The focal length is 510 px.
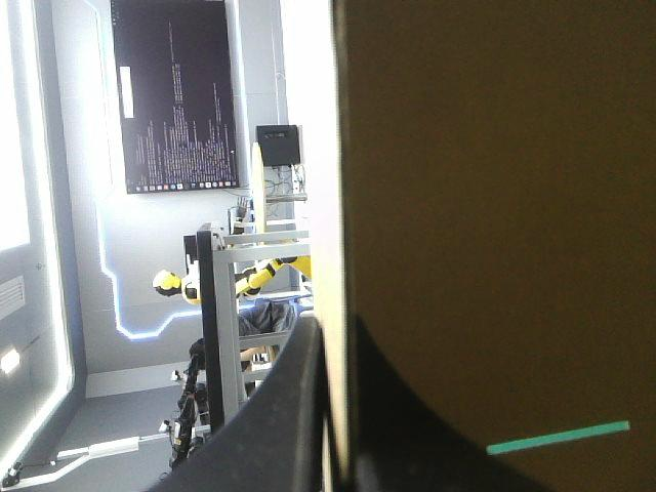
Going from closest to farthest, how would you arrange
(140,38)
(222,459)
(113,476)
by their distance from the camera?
(222,459), (113,476), (140,38)

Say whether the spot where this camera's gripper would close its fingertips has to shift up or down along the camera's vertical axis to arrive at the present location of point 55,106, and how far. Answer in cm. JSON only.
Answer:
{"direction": "up", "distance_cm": 125.5}

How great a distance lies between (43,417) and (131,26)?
414.0cm

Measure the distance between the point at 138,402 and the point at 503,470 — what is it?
589.8cm

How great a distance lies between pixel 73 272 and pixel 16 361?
4.354ft

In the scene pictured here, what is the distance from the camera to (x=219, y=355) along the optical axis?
1.74 m

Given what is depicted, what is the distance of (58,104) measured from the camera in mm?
5539

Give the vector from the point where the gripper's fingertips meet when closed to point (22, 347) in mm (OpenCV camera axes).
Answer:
(-2632, 1081, 4346)

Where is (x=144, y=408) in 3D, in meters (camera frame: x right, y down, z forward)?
(-1.823, 1.909, 5.186)

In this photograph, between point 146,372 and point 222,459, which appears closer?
point 222,459

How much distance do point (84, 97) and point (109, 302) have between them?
2.28 metres

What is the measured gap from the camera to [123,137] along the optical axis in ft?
18.76

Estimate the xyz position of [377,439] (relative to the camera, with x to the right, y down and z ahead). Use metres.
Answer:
(0.007, 0.030, 0.070)

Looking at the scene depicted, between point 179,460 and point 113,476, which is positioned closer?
point 179,460

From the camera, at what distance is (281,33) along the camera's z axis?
6.20 m

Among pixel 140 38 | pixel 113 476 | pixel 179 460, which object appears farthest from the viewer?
pixel 140 38

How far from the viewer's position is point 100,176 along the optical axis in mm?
5652

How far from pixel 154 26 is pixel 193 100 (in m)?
0.93

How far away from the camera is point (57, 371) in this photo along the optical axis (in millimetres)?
4974

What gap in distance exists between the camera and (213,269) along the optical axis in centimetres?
174.3

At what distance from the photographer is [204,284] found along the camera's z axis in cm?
173.7

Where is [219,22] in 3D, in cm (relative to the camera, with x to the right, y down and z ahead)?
(-122.4, -234.3, 600.9)

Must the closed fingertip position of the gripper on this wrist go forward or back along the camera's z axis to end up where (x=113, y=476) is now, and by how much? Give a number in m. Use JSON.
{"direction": "forward", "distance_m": 4.067}

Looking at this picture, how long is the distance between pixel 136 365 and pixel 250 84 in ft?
11.49

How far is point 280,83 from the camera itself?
6.15m

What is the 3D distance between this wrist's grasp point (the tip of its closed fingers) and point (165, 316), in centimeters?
607.0
